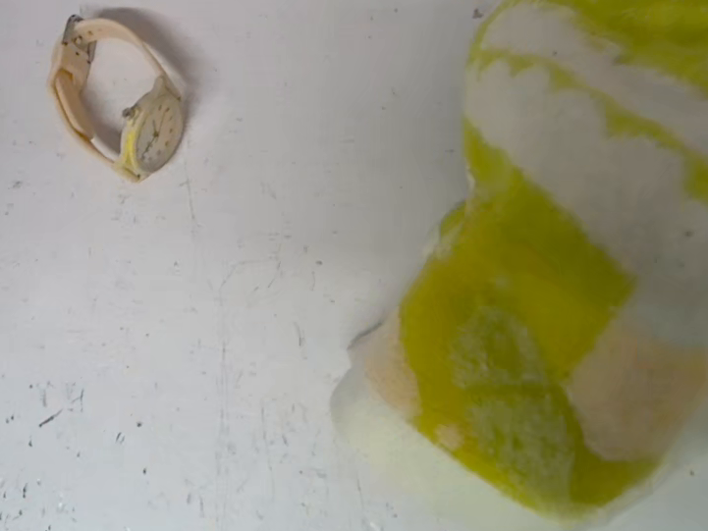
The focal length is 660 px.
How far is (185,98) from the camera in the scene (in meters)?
0.27

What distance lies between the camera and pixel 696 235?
0.14m

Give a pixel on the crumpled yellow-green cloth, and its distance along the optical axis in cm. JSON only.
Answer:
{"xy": [616, 227], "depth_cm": 14.2}

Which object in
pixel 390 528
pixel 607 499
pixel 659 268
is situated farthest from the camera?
pixel 390 528

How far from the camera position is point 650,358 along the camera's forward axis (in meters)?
0.14

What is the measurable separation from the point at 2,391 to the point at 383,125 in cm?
18.9

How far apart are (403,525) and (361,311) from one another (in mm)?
71

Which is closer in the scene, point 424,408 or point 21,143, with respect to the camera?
point 424,408

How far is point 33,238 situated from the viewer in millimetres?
269

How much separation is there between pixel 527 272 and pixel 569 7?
0.304 ft

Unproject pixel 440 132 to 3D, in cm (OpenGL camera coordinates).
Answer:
(3.1, 4.9, -26.1)

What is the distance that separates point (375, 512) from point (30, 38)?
0.782 ft

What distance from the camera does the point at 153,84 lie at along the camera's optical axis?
272 mm

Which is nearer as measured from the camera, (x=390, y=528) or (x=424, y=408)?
(x=424, y=408)

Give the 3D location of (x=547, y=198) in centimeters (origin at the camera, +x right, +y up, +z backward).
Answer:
(4.2, 1.5, -15.8)

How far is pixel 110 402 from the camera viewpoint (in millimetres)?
260

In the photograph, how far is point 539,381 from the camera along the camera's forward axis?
162 mm

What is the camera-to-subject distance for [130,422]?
259mm
